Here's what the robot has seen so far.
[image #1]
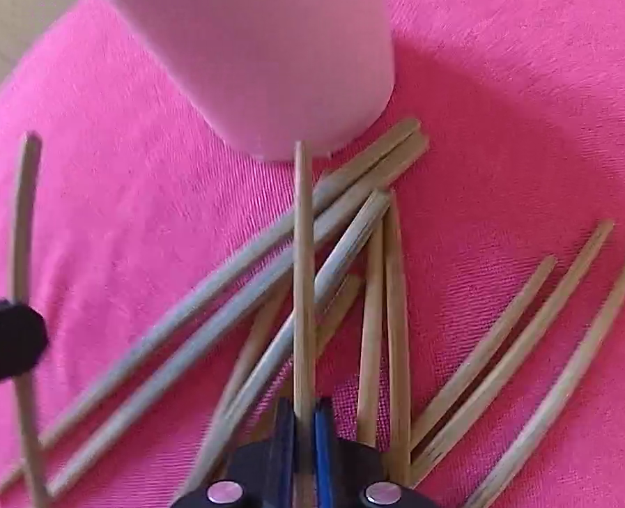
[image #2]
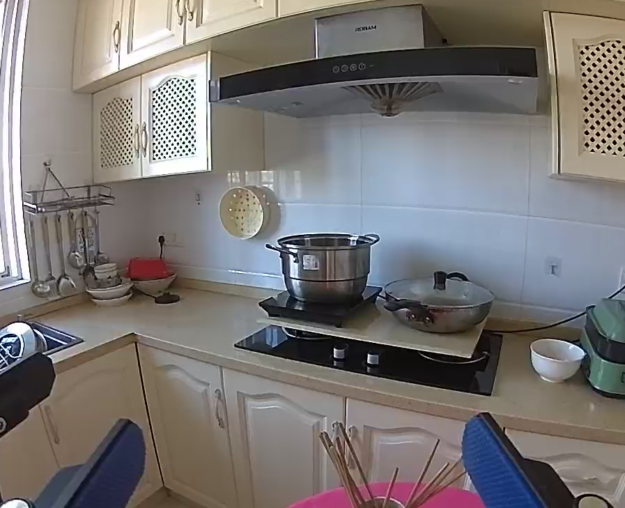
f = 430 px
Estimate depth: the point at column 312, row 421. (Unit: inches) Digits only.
43.6
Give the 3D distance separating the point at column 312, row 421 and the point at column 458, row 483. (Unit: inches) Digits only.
16.9
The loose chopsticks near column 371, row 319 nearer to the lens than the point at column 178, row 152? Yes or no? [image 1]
Yes
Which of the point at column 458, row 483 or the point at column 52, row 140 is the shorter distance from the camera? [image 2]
point at column 458, row 483
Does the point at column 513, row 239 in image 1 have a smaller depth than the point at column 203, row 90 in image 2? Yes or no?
Yes
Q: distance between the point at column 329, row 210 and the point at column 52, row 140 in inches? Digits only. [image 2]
49.6
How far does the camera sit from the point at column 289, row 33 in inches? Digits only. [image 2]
48.9
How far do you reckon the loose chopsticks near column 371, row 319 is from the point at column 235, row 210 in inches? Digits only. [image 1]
2.5
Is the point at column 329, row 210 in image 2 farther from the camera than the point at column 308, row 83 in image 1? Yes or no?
Yes
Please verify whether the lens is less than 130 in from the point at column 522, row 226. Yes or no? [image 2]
Yes
